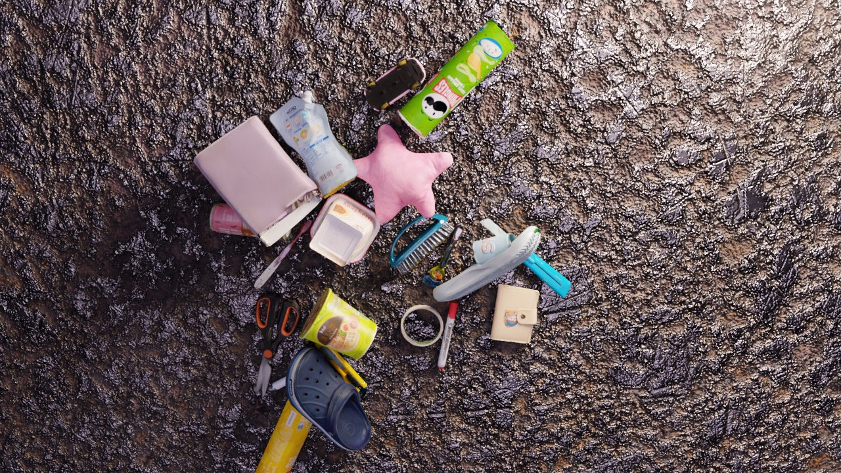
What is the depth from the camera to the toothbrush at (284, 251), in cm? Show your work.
Edges: (311, 220), (255, 288)
Actual size across the line of sight ~ 17.6 cm
Size in pixels = sqrt((311 - 255)**2 + (288 - 220)**2) = 88 px
Focal length ~ 600 px
Depth = focal length * actual size / size in pixels = 600 * 17.6 / 88 = 120.0 cm
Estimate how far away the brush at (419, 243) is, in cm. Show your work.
Edges: (390, 264), (446, 216)
Actual size across the line of sight ~ 14.1 cm
Size in pixels = sqrt((446 - 390)**2 + (264 - 216)**2) = 74 px
Depth = focal length * actual size / size in pixels = 600 * 14.1 / 74 = 114.3 cm
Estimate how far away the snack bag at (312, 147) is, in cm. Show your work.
Edges: (287, 101), (346, 185)
Actual size across the line of sight ~ 19.1 cm
Size in pixels = sqrt((346 - 287)**2 + (185 - 101)**2) = 103 px
Depth = focal length * actual size / size in pixels = 600 * 19.1 / 103 = 111.3 cm
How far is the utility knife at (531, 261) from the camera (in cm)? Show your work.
Edges: (473, 244), (571, 284)
Actual size across the line of sight ~ 20.6 cm
Size in pixels = sqrt((571 - 473)**2 + (284 - 244)**2) = 106 px
Depth = focal length * actual size / size in pixels = 600 * 20.6 / 106 = 116.6 cm
